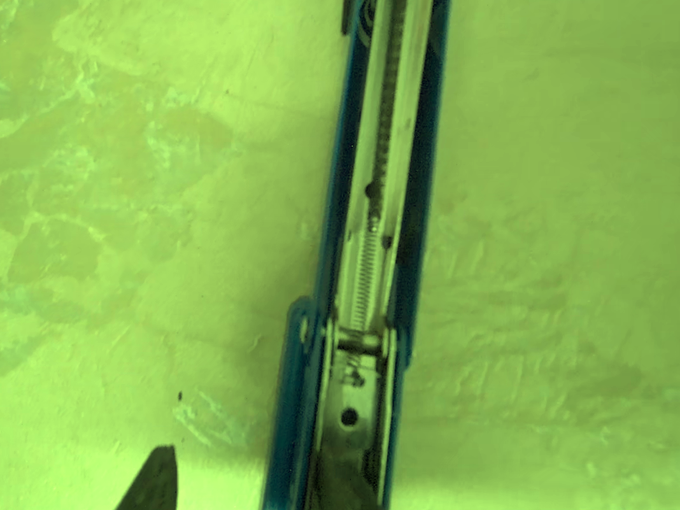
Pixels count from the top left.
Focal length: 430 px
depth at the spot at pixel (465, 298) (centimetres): 13.3
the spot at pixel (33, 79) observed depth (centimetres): 12.0
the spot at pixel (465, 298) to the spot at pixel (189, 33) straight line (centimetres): 11.2
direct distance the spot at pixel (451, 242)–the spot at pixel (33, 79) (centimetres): 13.9
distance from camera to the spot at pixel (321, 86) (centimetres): 13.0
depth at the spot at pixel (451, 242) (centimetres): 13.3
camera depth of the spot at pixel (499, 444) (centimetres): 13.3
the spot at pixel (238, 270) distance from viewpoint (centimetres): 12.6
